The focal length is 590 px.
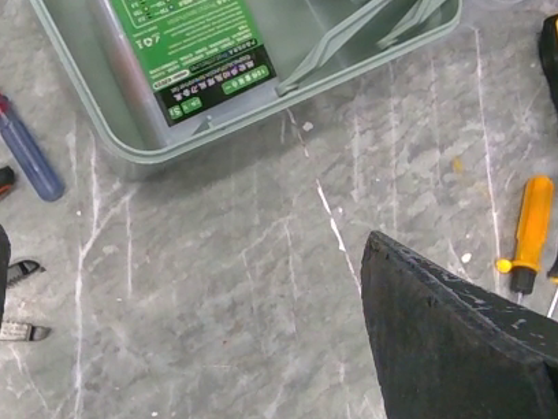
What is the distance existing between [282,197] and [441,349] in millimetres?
295

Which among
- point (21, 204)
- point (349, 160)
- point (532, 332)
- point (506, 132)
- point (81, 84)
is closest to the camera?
point (532, 332)

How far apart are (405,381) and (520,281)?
1.096ft

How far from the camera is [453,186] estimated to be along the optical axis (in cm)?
43.7

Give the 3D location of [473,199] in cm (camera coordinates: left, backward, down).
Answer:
(-13.7, -44.1, -0.8)

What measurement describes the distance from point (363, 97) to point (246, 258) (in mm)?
146

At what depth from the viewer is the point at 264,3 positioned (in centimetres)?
41.0

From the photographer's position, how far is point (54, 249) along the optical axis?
1.119 feet

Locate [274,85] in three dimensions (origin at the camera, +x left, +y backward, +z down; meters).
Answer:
(0.004, -0.352, -0.074)

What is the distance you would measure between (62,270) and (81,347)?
4.6 cm

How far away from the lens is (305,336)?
1.251 ft

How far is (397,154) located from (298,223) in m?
0.092

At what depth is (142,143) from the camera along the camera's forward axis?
1.189ft

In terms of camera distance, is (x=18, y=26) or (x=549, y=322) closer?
(x=549, y=322)

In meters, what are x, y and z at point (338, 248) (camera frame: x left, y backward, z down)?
(-0.038, -0.400, 0.025)

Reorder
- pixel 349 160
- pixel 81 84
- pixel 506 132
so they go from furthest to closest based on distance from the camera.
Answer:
1. pixel 506 132
2. pixel 349 160
3. pixel 81 84

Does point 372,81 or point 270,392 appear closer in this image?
point 270,392

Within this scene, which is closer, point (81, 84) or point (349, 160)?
point (81, 84)

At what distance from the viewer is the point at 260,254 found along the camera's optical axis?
382 millimetres

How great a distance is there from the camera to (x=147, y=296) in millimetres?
354

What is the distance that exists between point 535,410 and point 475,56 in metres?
0.434

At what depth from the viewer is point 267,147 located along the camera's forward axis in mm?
398

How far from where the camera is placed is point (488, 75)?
1.536 ft
